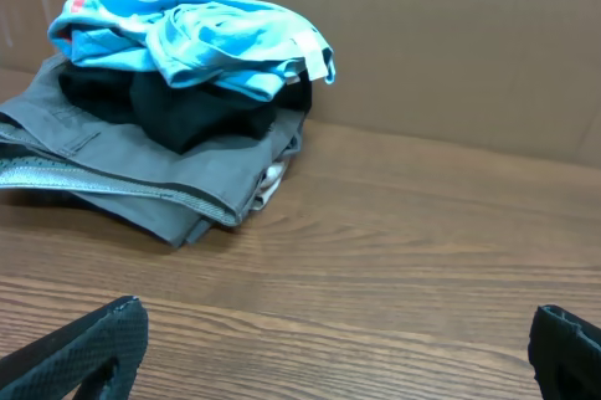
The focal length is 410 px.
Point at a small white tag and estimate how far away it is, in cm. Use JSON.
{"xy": [306, 40], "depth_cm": 38.2}
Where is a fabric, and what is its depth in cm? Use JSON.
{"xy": [186, 114], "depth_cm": 32.2}
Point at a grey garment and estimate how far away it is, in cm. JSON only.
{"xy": [37, 144], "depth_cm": 30.5}
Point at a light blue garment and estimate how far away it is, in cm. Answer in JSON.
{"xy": [234, 41], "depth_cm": 33.8}
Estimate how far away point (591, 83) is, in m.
0.586
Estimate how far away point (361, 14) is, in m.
0.541
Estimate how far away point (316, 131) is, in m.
0.587
